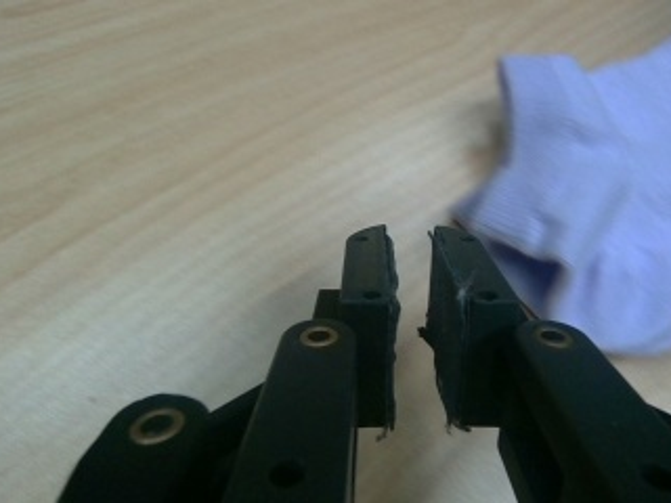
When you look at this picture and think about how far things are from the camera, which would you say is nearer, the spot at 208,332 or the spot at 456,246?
The spot at 456,246.
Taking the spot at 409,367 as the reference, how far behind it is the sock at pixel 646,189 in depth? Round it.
About 2 cm.
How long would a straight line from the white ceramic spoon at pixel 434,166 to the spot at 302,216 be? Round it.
Not in the image.
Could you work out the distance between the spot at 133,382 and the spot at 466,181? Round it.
About 12 cm.
